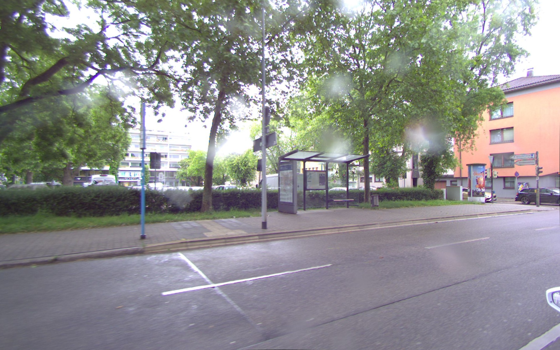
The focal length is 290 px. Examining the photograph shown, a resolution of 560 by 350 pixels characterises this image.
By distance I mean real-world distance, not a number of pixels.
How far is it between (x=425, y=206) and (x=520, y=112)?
25.8 m

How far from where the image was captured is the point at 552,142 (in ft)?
97.4

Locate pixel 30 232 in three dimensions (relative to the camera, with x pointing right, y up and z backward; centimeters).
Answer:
(-699, -148, -798)

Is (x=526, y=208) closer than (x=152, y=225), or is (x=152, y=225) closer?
(x=152, y=225)

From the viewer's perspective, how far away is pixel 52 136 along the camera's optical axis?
15.5 meters

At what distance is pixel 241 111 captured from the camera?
53.0 feet

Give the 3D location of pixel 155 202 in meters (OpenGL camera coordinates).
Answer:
(-5.75, -1.10, -13.07)

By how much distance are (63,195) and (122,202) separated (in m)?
2.04

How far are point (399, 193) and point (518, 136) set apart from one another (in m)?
21.3

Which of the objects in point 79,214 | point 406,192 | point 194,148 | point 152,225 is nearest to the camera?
point 152,225

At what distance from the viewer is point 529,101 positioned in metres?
31.3

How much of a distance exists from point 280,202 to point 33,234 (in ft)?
29.4

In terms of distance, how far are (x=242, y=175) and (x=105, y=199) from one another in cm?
5065

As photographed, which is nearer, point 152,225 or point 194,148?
point 152,225

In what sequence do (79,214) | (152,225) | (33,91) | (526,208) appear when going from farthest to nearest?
(526,208)
(33,91)
(79,214)
(152,225)

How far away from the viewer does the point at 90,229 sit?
8591mm

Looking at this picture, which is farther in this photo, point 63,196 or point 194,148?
point 194,148

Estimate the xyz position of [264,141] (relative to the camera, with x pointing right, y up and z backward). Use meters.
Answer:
(-0.56, 1.13, -9.37)

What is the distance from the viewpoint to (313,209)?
13930mm

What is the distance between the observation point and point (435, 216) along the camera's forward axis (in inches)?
499

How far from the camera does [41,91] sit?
13.7 metres

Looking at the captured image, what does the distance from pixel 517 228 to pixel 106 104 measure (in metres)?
27.5

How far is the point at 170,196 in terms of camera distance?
1363cm
